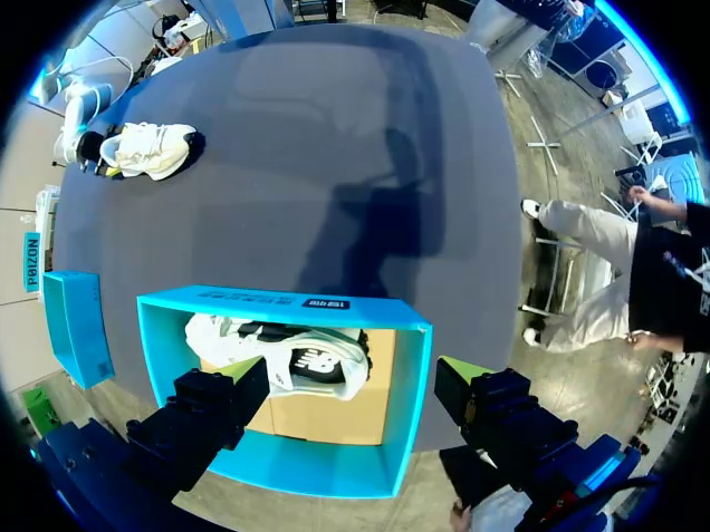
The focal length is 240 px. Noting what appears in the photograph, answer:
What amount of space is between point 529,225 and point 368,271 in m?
1.374

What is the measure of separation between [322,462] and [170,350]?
31.7 centimetres

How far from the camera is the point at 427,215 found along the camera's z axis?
14.06 inches

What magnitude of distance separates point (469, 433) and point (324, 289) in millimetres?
307

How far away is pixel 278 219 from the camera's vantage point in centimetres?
35.4

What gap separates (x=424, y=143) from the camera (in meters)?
0.354

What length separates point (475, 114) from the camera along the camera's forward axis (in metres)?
0.354

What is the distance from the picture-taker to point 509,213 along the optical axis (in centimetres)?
36.0

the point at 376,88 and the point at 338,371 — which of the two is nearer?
the point at 338,371

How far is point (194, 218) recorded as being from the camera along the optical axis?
0.352 m

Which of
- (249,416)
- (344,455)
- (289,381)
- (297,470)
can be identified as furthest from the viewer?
(344,455)

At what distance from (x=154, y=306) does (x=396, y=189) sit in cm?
41.1

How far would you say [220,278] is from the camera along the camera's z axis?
355 millimetres

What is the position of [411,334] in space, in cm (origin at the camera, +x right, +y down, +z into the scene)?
(6.8, 8.1, 26.9)

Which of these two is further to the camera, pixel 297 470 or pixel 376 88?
pixel 376 88

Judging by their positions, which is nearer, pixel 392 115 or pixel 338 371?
pixel 338 371

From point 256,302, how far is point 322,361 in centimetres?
12.4

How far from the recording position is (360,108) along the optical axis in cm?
35.1

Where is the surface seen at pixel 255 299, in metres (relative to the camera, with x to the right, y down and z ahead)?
(-0.127, 0.042, 0.280)

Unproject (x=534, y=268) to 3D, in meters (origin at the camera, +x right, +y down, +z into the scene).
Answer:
(1.132, 0.008, 1.179)

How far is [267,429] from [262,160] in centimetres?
50.1

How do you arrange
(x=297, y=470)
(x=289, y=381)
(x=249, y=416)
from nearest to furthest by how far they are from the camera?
(x=249, y=416)
(x=289, y=381)
(x=297, y=470)

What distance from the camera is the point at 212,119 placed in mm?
346
